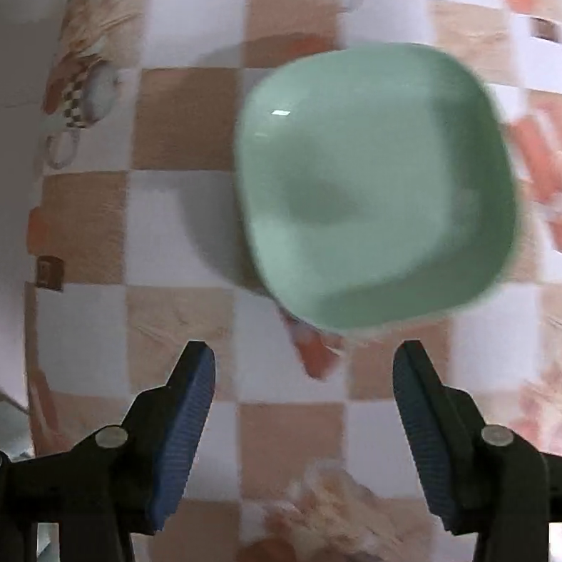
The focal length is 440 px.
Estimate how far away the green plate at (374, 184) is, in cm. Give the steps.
True size ≈ 14.1 cm
Edges: (348, 48), (403, 322)
Apparent size = √((403 − 348)² + (322 − 48)²) = 279 px
Depth = focal length × true size / apparent size = 440 × 14.1 / 279 = 22.2 cm
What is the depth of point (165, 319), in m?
0.230
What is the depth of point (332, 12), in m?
0.252
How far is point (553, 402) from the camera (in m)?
0.236
